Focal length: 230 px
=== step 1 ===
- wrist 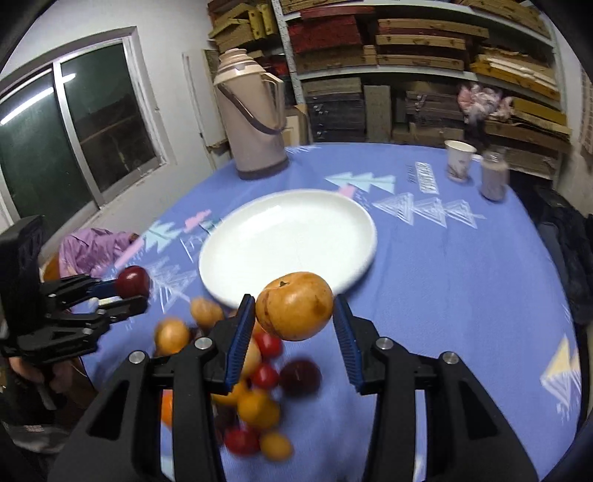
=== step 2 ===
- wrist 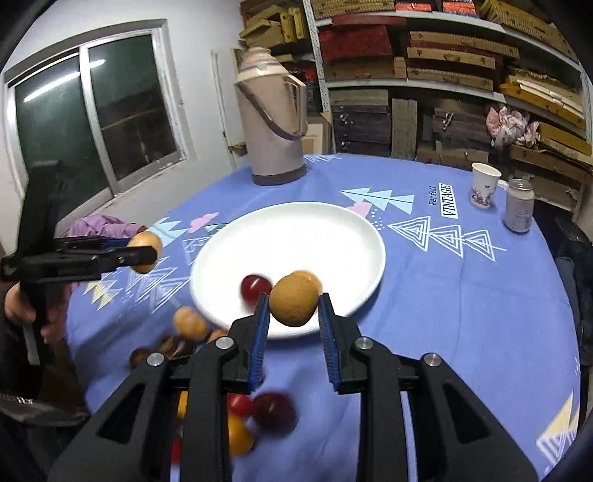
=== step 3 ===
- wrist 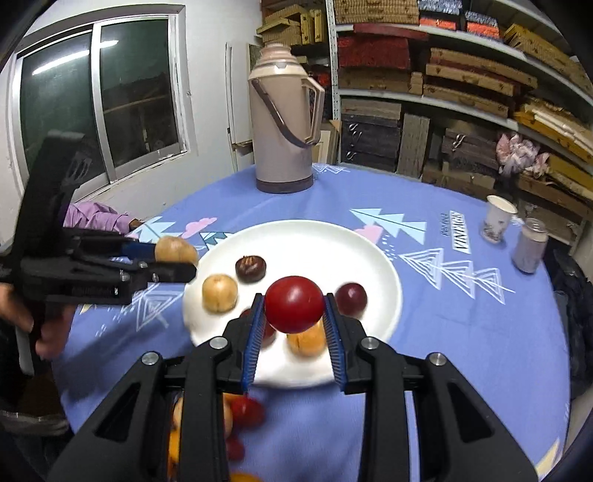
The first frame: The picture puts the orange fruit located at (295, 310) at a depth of 4.1 inches.
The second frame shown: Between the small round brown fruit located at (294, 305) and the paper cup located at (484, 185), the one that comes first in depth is the small round brown fruit.
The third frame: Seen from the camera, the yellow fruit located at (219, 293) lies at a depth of 9.6 inches.
